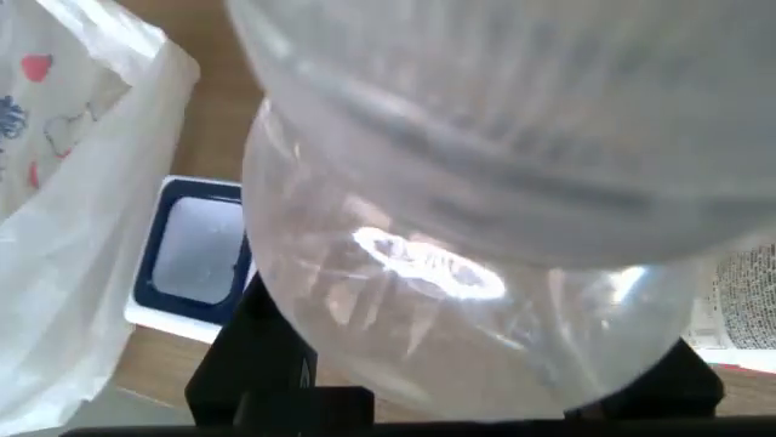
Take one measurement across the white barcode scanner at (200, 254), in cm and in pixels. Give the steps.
Actual span ≈ 10.9 cm
Edges: (176, 334), (222, 181)
Apparent span = √((222 − 176)² + (334 − 181)²) = 160 px
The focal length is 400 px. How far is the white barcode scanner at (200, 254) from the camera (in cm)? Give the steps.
Distance from the camera = focal length × actual span / apparent span = 400 × 10.9 / 160 = 27.2 cm
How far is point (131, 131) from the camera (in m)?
0.299
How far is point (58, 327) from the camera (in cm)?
27.5
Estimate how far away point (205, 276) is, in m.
0.269
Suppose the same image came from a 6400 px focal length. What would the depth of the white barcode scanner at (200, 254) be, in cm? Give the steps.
Distance from the camera = focal length × actual span / apparent span = 6400 × 10.9 / 160 = 436.0 cm
